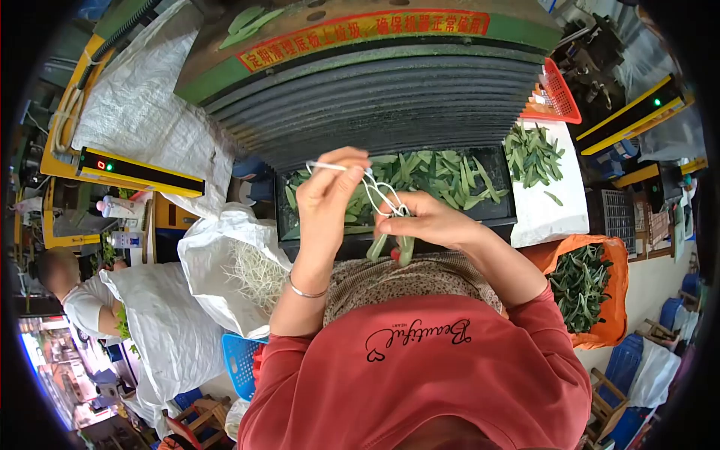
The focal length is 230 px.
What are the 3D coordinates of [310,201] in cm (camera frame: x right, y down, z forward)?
(-5.3, -2.6, 23.5)

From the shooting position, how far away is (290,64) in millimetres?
210

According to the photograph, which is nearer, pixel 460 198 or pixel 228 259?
pixel 460 198

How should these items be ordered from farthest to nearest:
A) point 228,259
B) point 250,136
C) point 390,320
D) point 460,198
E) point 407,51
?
point 228,259 > point 460,198 > point 250,136 > point 390,320 > point 407,51

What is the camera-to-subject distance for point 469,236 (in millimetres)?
256

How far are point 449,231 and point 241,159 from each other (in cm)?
56.9

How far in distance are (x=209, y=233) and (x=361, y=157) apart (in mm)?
444

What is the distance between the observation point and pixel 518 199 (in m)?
0.430

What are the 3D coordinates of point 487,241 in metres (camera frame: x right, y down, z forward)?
(0.157, 0.019, 0.258)

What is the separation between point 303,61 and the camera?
0.208 meters

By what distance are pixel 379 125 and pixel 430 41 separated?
169 mm

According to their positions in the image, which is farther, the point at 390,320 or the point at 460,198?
the point at 460,198

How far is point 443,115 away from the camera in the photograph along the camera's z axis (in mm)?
316

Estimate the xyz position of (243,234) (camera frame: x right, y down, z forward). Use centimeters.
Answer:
(-26.4, 1.7, 46.6)

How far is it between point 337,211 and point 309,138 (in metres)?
0.194

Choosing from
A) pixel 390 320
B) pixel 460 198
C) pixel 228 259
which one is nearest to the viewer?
pixel 390 320

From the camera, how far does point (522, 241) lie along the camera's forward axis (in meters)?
0.424

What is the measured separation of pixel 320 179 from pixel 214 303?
499mm

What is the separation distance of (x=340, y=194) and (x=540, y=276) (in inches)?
12.27

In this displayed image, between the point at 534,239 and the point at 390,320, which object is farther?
the point at 534,239

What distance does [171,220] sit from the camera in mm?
844

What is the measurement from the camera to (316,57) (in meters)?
0.206

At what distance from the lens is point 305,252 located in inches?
10.11
